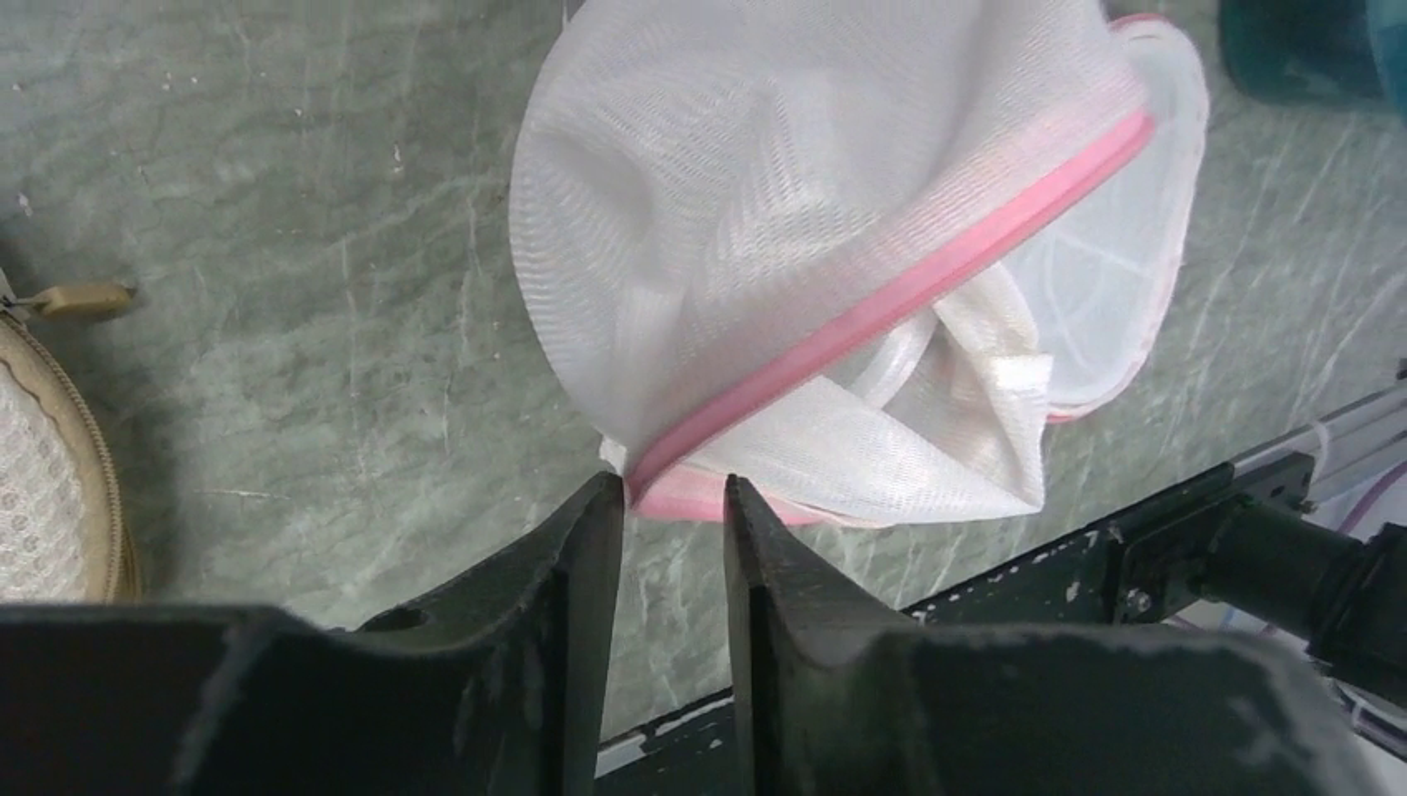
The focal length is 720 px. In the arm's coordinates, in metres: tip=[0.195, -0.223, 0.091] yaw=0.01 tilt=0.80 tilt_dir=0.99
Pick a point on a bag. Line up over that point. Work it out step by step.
Bag: pixel (851, 194)
Where the gripper would land: (578, 420)
Gap right in the picture: about 0.036 m
Gap up in the picture: about 0.060 m
Picture right, in the arm's axes = (cos(yaw), sin(yaw)) = (cos(0.01), sin(0.01)) = (1.000, 0.010)
Picture up, in the arm's axes = (-sin(yaw), cos(yaw)) = (-0.010, 1.000)
Move = gap right * picture right + gap up * picture up = 0.036 * (1.000, 0.010) + 0.060 * (-0.010, 1.000) = (0.035, 0.060) m
Goal = tip + move = (0.195, -0.223) + (0.035, 0.060) = (0.230, -0.163) m
Length of the move = sqrt(0.035^2 + 0.060^2) = 0.069 m
Lined up before moving (within 0.02 m)? 0.069 >= 0.02, so no
